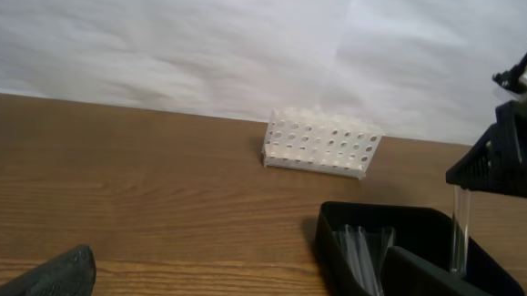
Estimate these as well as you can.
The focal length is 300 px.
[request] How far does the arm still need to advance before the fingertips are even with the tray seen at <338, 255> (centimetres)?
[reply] 16.4 centimetres
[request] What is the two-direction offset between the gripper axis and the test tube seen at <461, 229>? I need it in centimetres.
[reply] 24.5 centimetres right, 15.1 centimetres down
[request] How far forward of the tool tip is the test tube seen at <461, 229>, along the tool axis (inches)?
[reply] 8.1 inches
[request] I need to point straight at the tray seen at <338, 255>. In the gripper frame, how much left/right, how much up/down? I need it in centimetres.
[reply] 9.7 centimetres right, 15.6 centimetres down
